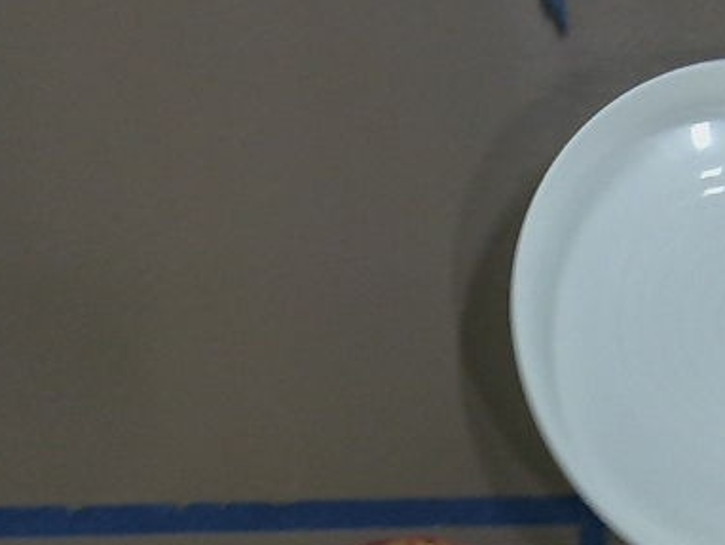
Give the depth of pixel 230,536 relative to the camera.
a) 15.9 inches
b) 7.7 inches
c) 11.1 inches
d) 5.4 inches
c) 11.1 inches

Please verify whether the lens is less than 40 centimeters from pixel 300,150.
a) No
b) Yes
b) Yes

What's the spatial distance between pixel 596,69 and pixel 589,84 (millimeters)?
7 millimeters

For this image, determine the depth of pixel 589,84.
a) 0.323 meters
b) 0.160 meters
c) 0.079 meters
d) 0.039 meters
a) 0.323 meters

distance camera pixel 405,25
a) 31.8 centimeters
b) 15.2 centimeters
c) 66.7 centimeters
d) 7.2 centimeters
a) 31.8 centimeters

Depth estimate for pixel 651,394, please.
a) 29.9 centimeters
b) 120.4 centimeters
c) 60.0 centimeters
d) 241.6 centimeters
a) 29.9 centimeters

